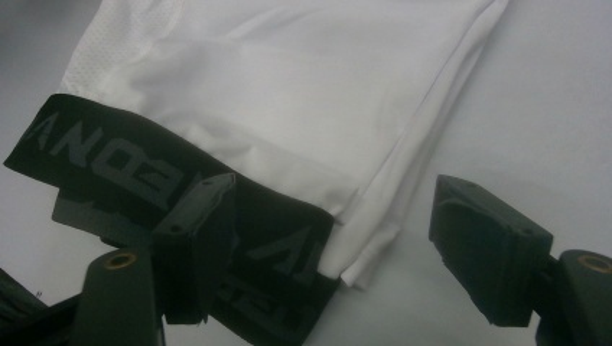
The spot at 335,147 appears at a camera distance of 15.4 centimeters.
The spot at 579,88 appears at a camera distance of 13.9 centimeters.
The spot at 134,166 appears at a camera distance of 14.2 centimeters.
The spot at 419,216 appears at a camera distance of 13.7 centimeters.
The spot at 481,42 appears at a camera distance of 15.5 centimeters.
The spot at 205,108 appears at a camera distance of 17.6 centimeters.
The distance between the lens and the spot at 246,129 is 16.7 centimeters.
